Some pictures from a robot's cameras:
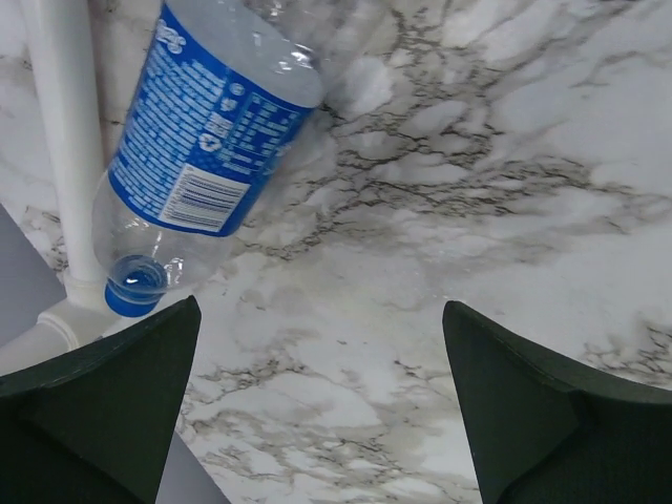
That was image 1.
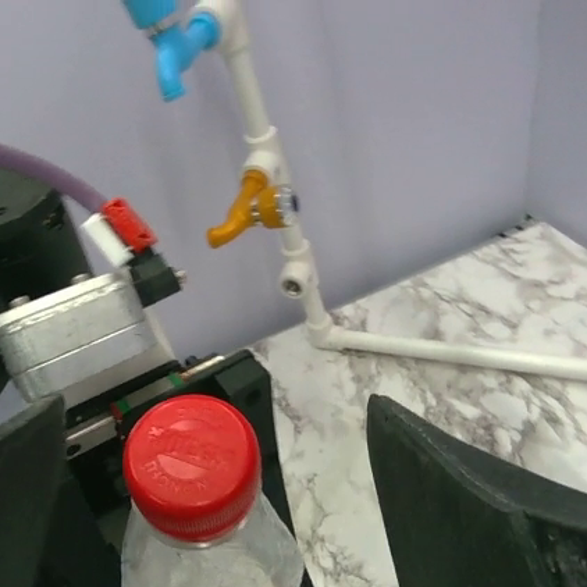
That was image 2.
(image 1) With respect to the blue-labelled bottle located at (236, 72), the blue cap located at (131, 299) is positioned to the left in the frame.
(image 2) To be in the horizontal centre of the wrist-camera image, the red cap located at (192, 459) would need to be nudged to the right.
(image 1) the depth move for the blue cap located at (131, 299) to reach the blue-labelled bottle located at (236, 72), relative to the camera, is closer
